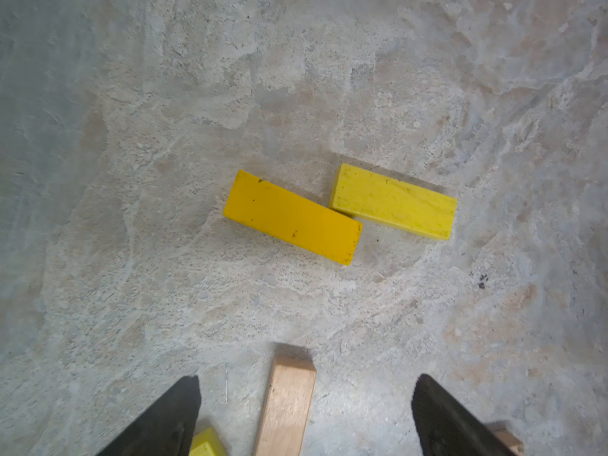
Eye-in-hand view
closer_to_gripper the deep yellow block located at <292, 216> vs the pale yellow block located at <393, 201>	The deep yellow block
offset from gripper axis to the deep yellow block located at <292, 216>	0.01 m to the left and 0.03 m up
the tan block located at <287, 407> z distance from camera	0.16 m
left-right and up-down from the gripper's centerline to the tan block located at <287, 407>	0.01 m to the left and 0.08 m down
